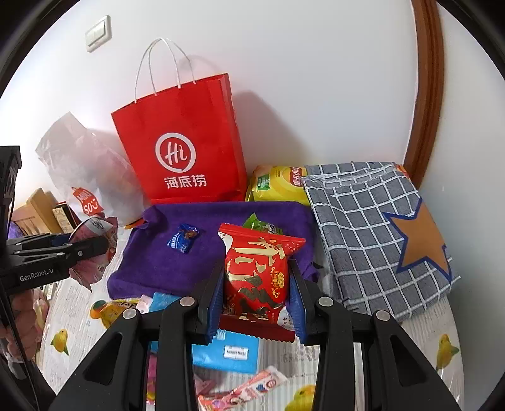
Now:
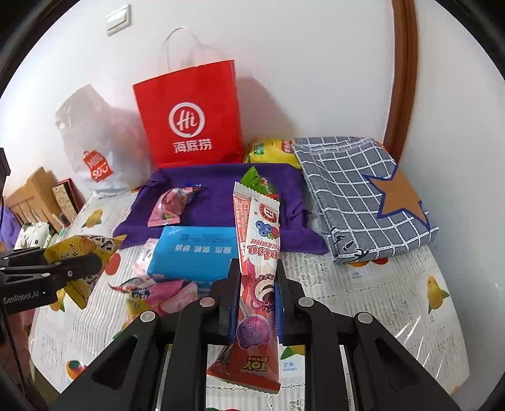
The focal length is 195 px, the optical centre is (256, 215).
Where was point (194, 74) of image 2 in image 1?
[178, 98]
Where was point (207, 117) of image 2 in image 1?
[198, 149]
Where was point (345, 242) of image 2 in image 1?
hidden
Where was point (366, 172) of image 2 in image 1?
[387, 209]
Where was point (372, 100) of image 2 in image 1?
[394, 116]
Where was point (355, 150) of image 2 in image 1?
[376, 180]
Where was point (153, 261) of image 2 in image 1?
hidden
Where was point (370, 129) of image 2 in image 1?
[390, 149]
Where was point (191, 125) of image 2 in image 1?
[180, 159]
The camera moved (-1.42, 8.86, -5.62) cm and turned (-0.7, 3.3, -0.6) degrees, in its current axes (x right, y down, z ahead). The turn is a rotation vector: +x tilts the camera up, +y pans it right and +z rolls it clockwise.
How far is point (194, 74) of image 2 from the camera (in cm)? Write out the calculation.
In image 1: (178, 98)
Lens distortion: too large to triangulate
Depth ≈ 29.4 cm
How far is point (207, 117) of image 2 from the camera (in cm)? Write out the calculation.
In image 1: (198, 149)
Lens distortion: too large to triangulate
Depth ≈ 36.7 cm
